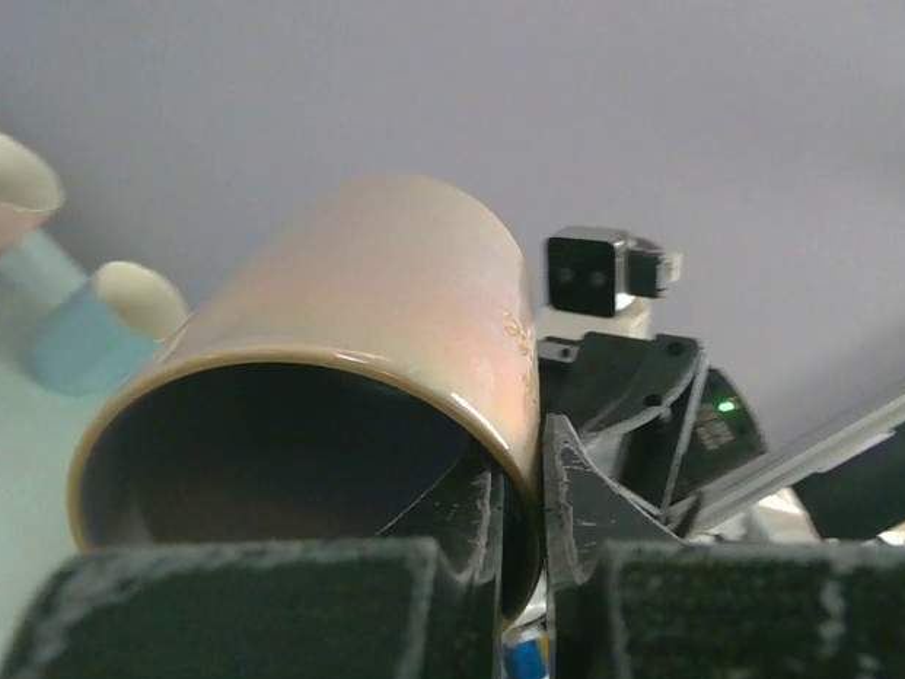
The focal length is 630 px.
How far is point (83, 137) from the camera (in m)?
0.647
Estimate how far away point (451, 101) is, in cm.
63.1
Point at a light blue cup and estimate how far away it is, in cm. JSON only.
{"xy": [102, 334], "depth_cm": 50.5}
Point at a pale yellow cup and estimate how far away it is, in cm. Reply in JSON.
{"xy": [299, 414], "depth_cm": 17.2}
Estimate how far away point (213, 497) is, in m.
0.142
